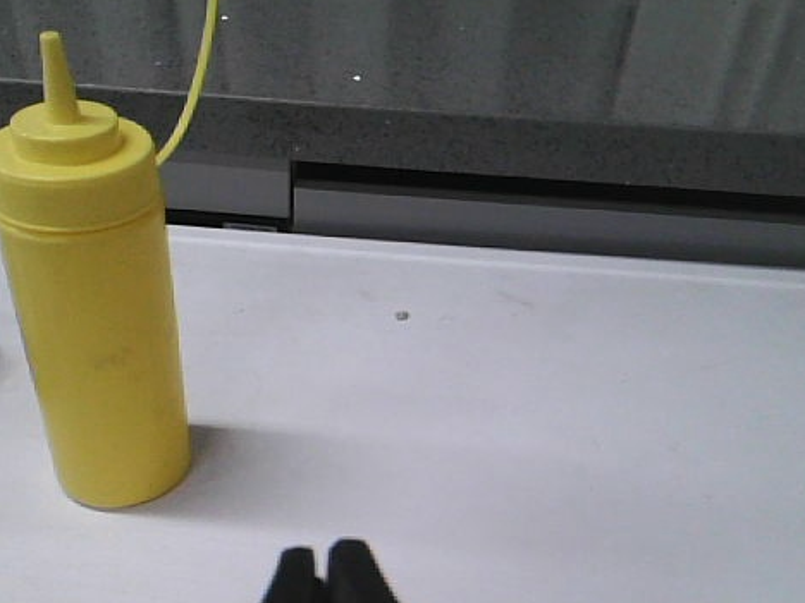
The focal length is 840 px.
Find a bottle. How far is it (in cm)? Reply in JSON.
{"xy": [71, 170], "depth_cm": 29.1}
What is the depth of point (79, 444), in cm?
35.6
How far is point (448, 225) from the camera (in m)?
0.590
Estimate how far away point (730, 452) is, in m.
0.428
